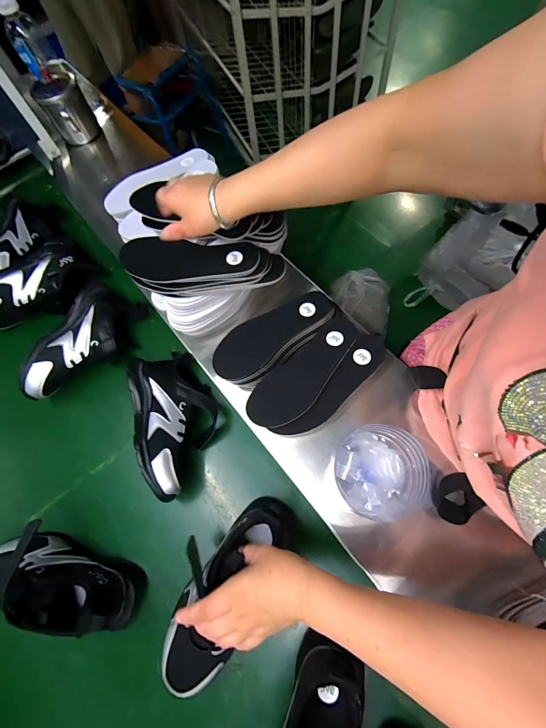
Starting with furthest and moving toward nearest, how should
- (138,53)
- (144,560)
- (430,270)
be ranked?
(138,53) > (430,270) > (144,560)

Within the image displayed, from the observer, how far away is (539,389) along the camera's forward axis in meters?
0.188

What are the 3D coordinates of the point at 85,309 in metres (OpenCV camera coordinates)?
(-0.307, -0.090, 0.524)

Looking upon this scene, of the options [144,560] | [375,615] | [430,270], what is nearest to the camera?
[375,615]

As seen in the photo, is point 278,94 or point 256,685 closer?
point 256,685

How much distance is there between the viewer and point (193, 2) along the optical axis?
1832mm

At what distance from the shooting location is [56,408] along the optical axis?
21.09 inches

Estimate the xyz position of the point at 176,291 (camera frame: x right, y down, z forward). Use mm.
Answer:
(-141, -107, 468)

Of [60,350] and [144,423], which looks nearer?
[144,423]

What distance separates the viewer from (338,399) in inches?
16.90

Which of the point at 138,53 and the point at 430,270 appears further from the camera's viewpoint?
the point at 138,53

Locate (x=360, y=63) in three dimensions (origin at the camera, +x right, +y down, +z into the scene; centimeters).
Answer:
(37.7, -129.2, 137.4)

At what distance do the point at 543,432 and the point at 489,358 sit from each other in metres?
0.054

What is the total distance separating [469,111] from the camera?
0.666 ft

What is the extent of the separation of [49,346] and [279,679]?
0.546m

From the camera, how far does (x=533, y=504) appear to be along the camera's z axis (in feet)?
0.683

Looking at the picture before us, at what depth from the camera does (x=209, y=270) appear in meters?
0.452

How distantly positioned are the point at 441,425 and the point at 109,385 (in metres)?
0.514

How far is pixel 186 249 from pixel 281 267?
141mm

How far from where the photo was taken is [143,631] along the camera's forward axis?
0.400 metres

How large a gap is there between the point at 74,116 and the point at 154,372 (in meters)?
0.698

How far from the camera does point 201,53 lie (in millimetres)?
1715

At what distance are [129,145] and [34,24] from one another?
1450 millimetres
